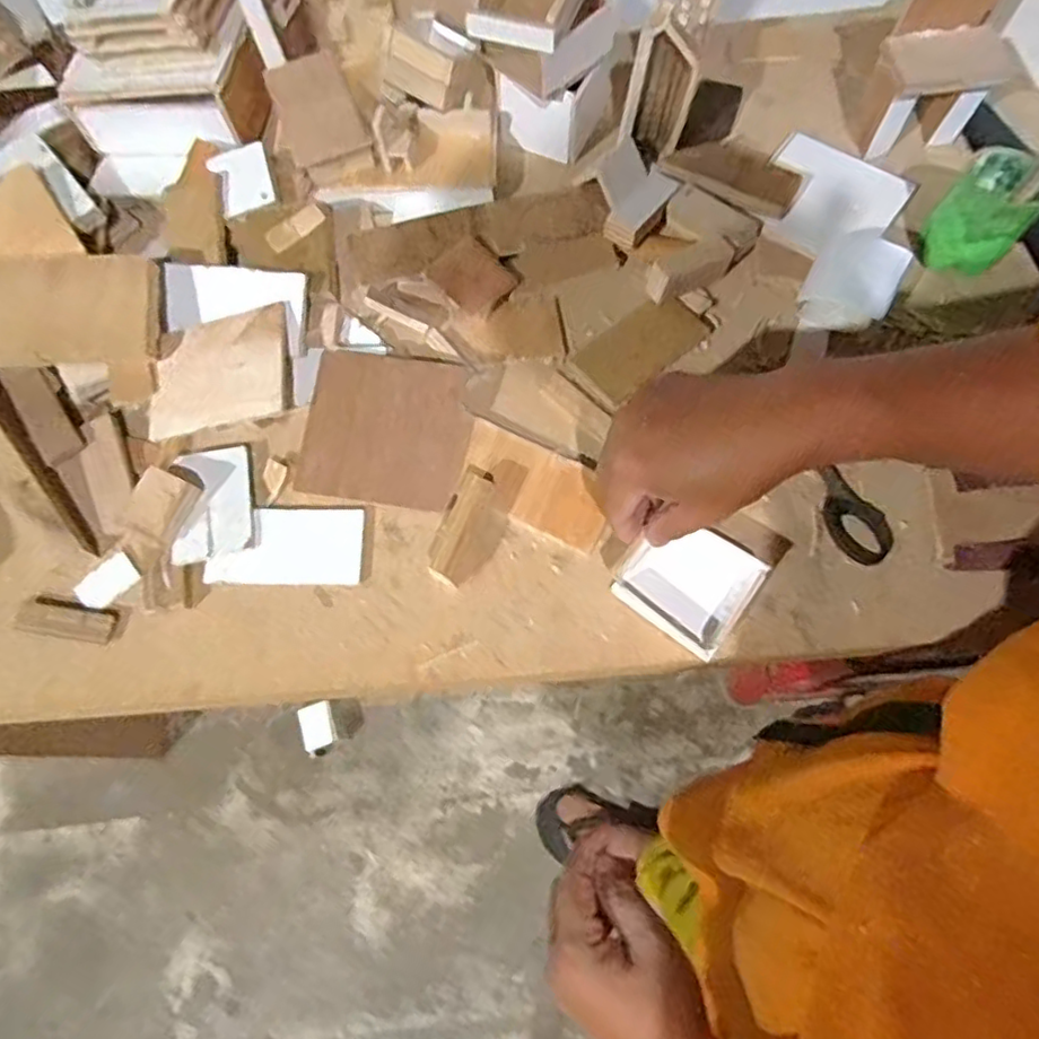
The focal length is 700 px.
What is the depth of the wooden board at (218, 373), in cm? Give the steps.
Edge pixels: (149, 400), (290, 368)
True span: about 9.7 cm
Apparent span = sqrt((290 - 149)^2 + (400 - 368)^2) = 145 px
Distance from the camera = focal length * true span / apparent span = 700 * 9.7 / 145 = 46.8 cm
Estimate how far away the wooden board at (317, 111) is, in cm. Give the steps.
Edge pixels: (298, 58), (333, 161)
True span: about 8.0 cm
Apparent span = sqrt((333 - 298)^2 + (161 - 58)^2) = 109 px
Distance from the camera = focal length * true span / apparent span = 700 * 8.0 / 109 = 51.4 cm
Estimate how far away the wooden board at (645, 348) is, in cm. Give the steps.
Edge pixels: (581, 389), (689, 308)
True span: about 9.6 cm
Apparent span = sqrt((689 - 581)^2 + (389 - 308)^2) = 135 px
Distance from the camera = focal length * true span / apparent span = 700 * 9.6 / 135 = 49.8 cm
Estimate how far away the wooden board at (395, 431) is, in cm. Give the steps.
Edge pixels: (307, 415), (470, 443)
True span: about 11.1 cm
Apparent span = sqrt((470 - 307)^2 + (443 - 415)^2) = 165 px
Distance from the camera = focal length * true span / apparent span = 700 * 11.1 / 165 = 47.1 cm
